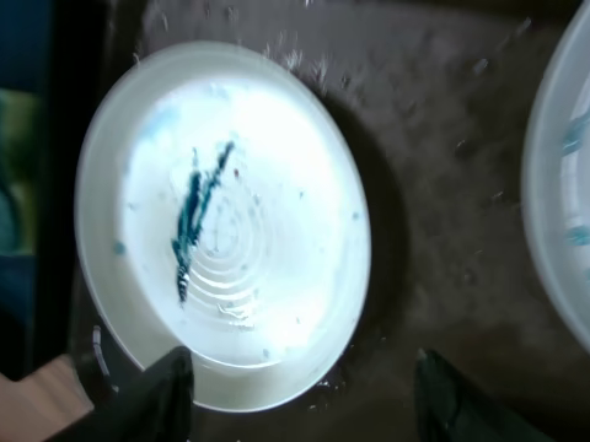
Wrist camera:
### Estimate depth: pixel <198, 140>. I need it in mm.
Roughly 220 mm.

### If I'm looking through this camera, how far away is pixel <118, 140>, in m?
It's 0.234 m away.

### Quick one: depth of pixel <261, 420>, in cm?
22.9 cm.

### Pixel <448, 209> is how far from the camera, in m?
Estimated at 0.168 m.

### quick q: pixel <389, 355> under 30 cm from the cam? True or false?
True

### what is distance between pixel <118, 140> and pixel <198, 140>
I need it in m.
They're about 0.052 m apart.

